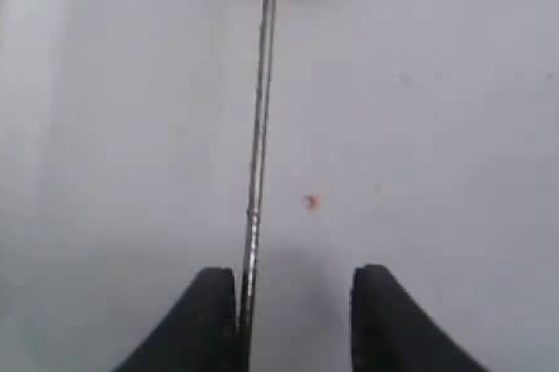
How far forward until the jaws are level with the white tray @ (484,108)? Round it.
2 centimeters
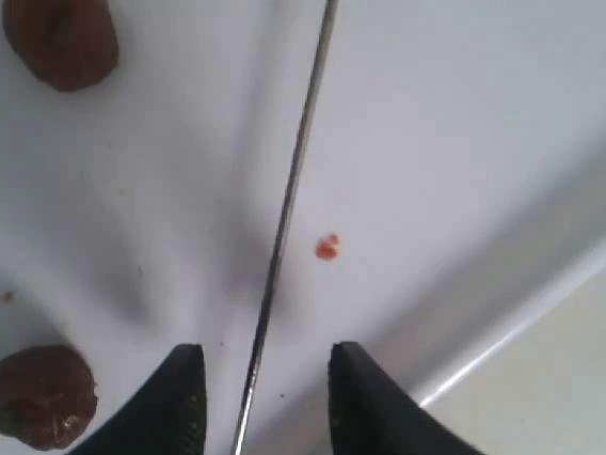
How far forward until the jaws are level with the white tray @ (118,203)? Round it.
2 centimeters
